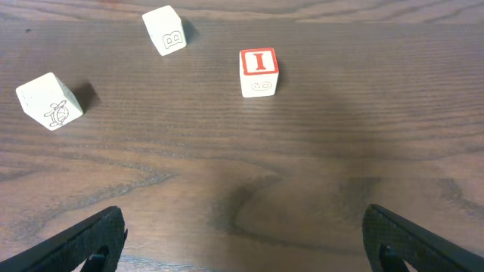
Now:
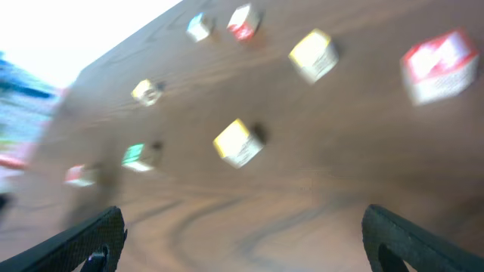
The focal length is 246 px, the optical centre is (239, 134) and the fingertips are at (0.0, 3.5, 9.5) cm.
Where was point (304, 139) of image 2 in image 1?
[136, 111]
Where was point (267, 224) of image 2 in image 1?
[67, 200]
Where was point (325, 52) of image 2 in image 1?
[177, 29]
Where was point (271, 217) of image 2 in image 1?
[74, 193]
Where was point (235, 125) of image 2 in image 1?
[49, 78]
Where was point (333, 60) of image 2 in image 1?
[183, 41]
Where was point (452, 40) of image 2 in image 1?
[269, 53]
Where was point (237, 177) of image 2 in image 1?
[42, 142]
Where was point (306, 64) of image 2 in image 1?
[155, 34]
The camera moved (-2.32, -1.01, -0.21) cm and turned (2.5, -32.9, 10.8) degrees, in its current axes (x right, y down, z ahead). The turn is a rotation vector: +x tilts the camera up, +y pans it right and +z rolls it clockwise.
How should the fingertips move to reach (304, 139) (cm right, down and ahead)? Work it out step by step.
Same point in image 1: (136, 111)
Lens distortion: small
With the camera's turn undone = (136, 111) rotated by (-2.5, 32.9, -10.8) degrees = (281, 128)
Disparity in x = 281 - 304 = -23 px
Pixels from centre = 281 - 239 = 42 px
Depth = (focal length · move right - pixels from centre · move ahead) / disparity = (246 · (-2.32) - 42 · (-0.21)) / (-23) = (-570.72 - (-8.82)) / (-23) = -561.9 / (-23) = 24.4 cm
Right of the camera = (x - centre x) · depth / focal length = (304 - 239) · 24.4 / 246 = 6.4 cm
Down from the camera = (y - centre y) · depth / focal length = (139 - 134) · 24.4 / 246 = 0.5 cm
From the fingertips = (right, down, depth) - fingertips = (6.4, 0.5, 24.4) - (0.0, 3.5, 9.5) = (6.4, -3.0, 14.9) cm
Would closing now pinch that exact spot? no
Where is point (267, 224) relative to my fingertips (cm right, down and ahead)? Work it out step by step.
Same point in image 1: (67, 200)
Lens distortion: small
With the camera's turn undone = (67, 200) rotated by (-2.5, 32.9, -10.8) degrees = (242, 214)
Disparity in x = 242 - 267 = -25 px
Pixels from centre = 242 - 239 = 3 px
Depth = (focal length · move right - pixels from centre · move ahead) / disparity = (246 · (-2.32) - 3 · (-0.21)) / (-25) = (-570.72 - (-0.63)) / (-25) = -570.09 / (-25) = 22.8 cm
Right of the camera = (x - centre x) · depth / focal length = (267 - 239) · 22.8 / 246 = 2.6 cm
Down from the camera = (y - centre y) · depth / focal length = (224 - 134) · 22.8 / 246 = 8.3 cm
From the fingertips = (right, down, depth) - fingertips = (2.6, 8.3, 22.8) - (0.0, 3.5, 9.5) = (2.6, 4.8, 13.3) cm
Would closing now pinch that exact spot? no
